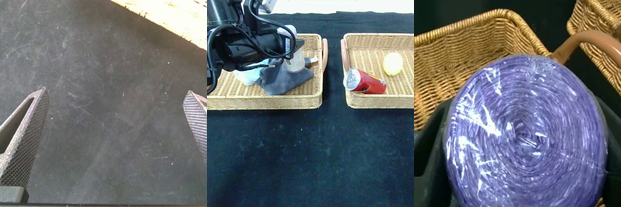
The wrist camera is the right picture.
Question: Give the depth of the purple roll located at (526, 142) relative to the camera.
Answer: 3.2 inches

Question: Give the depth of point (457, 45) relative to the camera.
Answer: 10.9 inches

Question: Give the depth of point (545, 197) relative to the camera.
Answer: 3.0 inches

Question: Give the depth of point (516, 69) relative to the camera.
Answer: 3.5 inches

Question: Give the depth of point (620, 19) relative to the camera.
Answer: 14.4 inches

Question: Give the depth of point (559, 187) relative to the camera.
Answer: 3.1 inches

